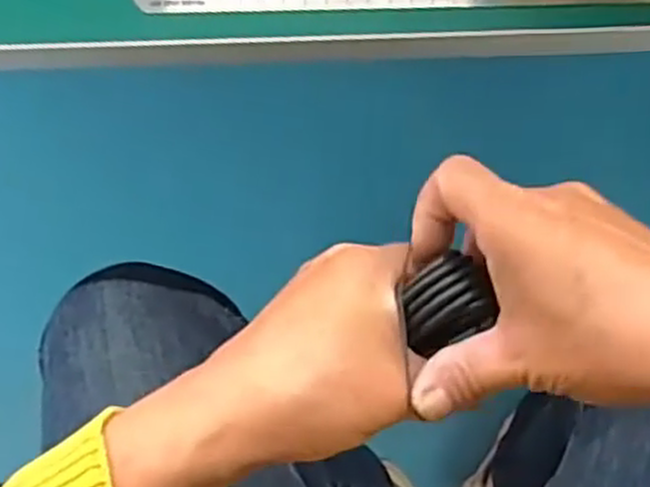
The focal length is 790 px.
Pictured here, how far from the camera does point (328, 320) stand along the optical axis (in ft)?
0.896

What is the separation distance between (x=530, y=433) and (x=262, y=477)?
35.5 centimetres

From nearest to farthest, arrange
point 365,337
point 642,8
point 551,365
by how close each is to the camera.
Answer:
point 551,365 < point 365,337 < point 642,8

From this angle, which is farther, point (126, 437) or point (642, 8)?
point (642, 8)

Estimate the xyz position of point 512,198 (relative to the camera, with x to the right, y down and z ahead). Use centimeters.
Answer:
(6.2, -1.5, 25.6)

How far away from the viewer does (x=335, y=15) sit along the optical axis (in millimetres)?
373

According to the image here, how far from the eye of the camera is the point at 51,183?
170.0cm

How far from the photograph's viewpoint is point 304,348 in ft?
0.880

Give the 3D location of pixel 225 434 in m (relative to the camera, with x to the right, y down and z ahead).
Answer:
(-0.031, 0.061, 0.259)

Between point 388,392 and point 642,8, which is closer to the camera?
point 388,392

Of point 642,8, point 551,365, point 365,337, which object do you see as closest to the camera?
point 551,365

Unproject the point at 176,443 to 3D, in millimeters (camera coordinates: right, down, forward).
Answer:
(-45, 62, 257)

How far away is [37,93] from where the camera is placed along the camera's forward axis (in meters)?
1.612

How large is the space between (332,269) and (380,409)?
52mm

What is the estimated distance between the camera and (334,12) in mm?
373

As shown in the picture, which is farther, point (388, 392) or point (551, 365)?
point (388, 392)

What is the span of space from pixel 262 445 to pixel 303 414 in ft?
0.054

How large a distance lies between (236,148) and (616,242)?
59.38 inches

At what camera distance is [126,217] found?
5.750 ft

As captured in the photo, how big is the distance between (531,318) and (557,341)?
12 mm

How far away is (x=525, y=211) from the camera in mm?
251

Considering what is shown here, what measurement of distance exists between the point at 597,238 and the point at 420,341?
0.251ft

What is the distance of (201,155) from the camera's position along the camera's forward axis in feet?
5.567
